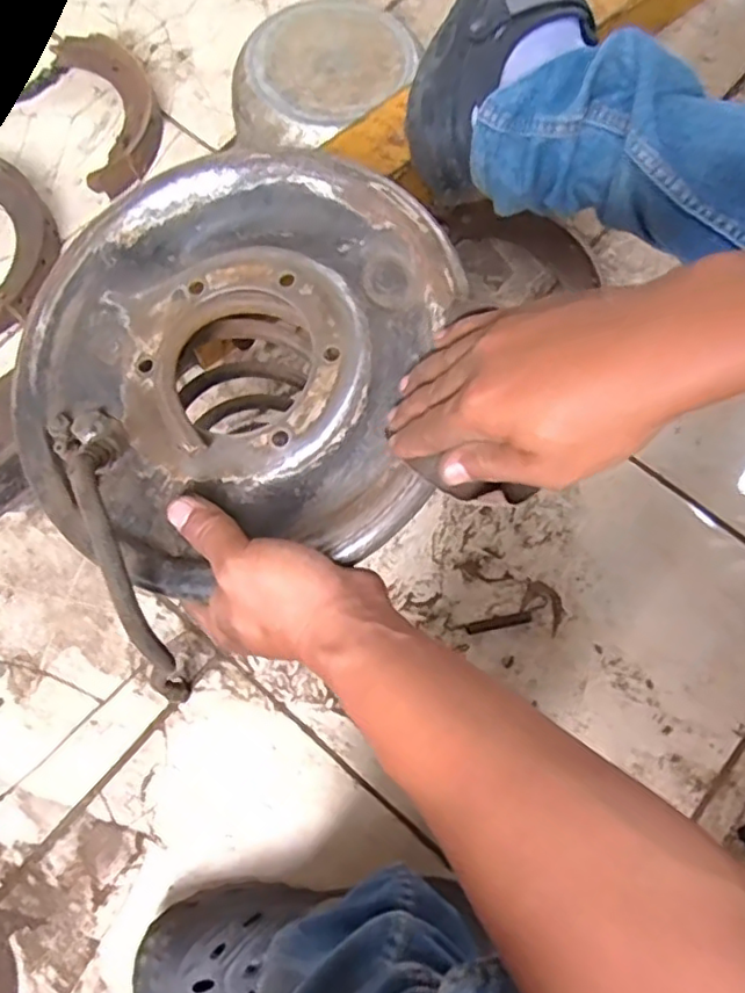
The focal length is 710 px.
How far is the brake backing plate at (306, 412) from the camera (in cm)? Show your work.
Edges: (51, 521), (440, 224)
True size across the view ~ 27.7 cm
Size in pixels = sqrt((440 - 51)**2 + (521 - 224)**2) = 489 px
Distance from the camera = focal length * true size / size in pixels = 710 * 27.7 / 489 = 40.2 cm
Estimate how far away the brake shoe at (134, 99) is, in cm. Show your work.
Edges: (71, 36), (113, 199)
True size across the view ~ 19.5 cm
Size in pixels = sqrt((113 - 71)**2 + (199 - 36)**2) = 168 px
Distance from the camera = focal length * true size / size in pixels = 710 * 19.5 / 168 = 82.4 cm
